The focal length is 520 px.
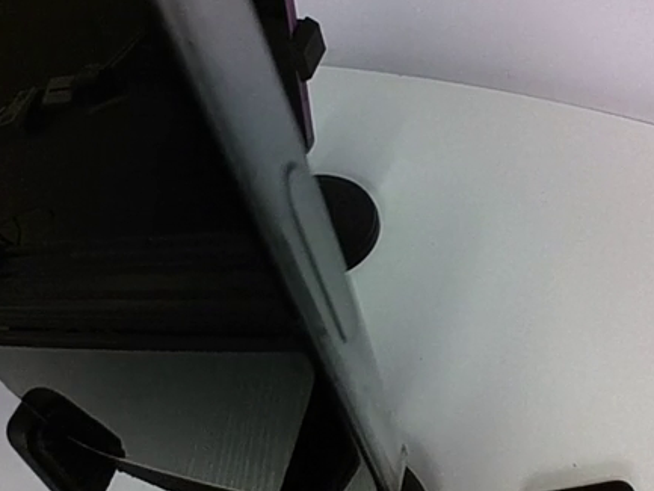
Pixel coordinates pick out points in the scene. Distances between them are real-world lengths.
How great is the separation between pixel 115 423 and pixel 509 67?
576 mm

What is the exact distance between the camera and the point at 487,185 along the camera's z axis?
0.441 metres

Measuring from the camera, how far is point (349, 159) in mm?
491

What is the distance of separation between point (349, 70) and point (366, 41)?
43 millimetres

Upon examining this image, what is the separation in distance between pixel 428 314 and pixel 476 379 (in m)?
0.061

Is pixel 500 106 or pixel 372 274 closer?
pixel 372 274

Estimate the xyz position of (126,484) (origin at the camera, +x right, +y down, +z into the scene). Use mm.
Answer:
(-129, 153, 292)

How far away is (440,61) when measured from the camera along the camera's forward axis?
0.587 metres

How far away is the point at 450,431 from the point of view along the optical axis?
0.293 m

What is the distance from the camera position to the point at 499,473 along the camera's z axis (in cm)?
26.9

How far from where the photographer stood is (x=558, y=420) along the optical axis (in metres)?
0.285

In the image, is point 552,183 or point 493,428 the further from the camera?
point 552,183

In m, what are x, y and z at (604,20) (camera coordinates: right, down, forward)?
(0.290, -0.236, 0.456)

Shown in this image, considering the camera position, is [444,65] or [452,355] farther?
[444,65]

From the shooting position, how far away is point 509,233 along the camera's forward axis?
0.398 meters

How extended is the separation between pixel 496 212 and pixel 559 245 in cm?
6.1

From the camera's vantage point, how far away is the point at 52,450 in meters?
0.100
